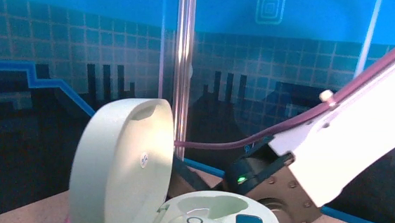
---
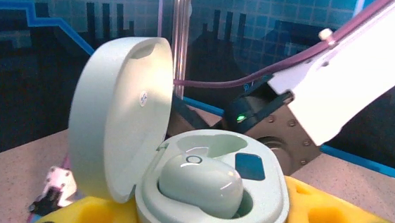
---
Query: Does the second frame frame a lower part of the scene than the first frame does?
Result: yes
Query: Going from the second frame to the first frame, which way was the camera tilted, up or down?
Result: up
